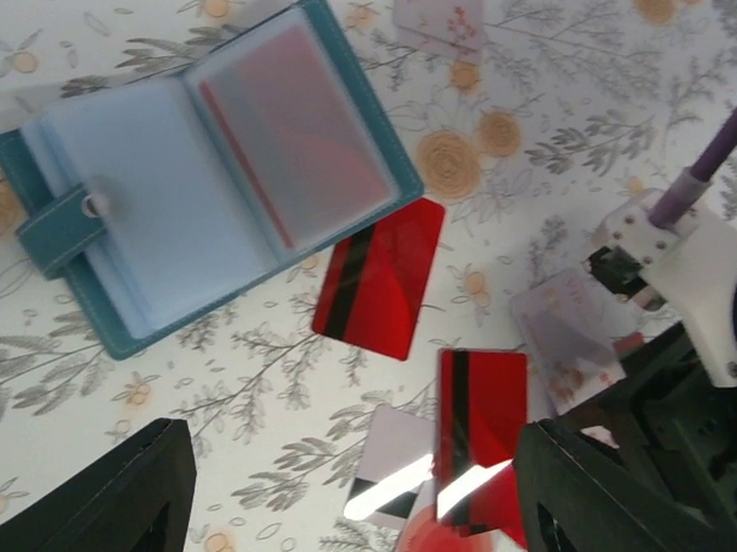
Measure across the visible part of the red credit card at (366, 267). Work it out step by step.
True size ~ 5.2 cm
Edges: (331, 258), (426, 283)
Size in pixels = sqrt((426 - 331)**2 + (283 - 258)**2) = 98 px
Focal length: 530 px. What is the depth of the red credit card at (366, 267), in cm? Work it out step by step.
Distance = focal length * true size / size in pixels = 530 * 5.2 / 98 = 28.1 cm
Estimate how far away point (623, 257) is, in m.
0.214
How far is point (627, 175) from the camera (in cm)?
33.5
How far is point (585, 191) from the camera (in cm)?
32.1
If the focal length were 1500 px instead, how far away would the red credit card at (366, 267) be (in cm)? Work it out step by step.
Distance = focal length * true size / size in pixels = 1500 * 5.2 / 98 = 79.6 cm
